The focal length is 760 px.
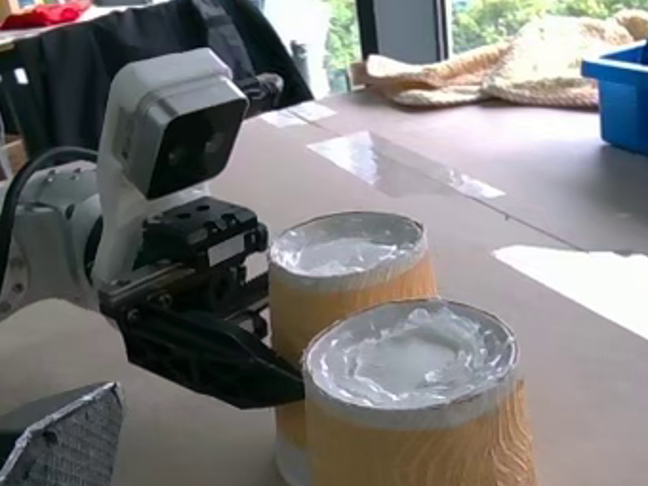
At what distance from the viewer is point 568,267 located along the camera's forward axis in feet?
1.292

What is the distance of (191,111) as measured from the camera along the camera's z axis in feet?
0.876

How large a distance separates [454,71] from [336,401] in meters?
0.625

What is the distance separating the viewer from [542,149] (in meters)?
0.571

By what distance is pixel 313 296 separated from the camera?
0.246 meters

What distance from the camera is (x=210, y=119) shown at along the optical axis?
0.907 ft

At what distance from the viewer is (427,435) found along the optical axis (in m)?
0.181

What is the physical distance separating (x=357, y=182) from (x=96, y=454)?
1.595ft

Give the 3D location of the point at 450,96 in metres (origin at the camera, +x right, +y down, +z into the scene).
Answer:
(0.120, -0.138, 0.731)

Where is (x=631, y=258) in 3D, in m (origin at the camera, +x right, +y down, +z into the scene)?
(0.160, 0.008, 0.391)

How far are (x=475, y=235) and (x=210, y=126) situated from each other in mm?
216

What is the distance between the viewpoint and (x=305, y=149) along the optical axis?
66.7 centimetres

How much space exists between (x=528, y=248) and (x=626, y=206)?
0.253 ft

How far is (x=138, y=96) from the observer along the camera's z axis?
26.9 cm

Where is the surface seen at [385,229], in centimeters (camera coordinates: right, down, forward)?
(2.2, -0.4, 26.5)

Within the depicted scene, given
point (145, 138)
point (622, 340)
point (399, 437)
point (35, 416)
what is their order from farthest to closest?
point (622, 340) > point (145, 138) > point (399, 437) > point (35, 416)

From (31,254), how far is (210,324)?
120 mm

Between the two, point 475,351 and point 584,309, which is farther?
point 584,309

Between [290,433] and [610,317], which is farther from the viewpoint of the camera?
[610,317]

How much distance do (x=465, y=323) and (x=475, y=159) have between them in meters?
0.384

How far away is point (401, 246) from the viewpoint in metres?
0.256

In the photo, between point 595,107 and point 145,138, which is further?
point 595,107

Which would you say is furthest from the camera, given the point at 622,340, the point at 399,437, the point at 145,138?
the point at 622,340
